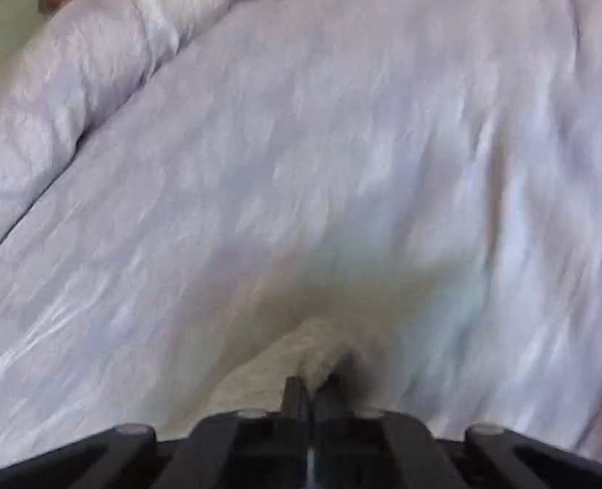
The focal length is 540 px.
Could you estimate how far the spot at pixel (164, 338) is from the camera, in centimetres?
Estimated at 28.9 centimetres.

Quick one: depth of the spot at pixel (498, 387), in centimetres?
Somewhere near 16.4 centimetres.

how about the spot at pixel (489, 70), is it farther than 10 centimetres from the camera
Yes.

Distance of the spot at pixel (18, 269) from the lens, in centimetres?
Looks like 50.7 centimetres.

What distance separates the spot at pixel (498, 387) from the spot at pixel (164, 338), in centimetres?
I'd say 18.6 centimetres.

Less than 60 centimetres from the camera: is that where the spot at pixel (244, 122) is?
Yes.

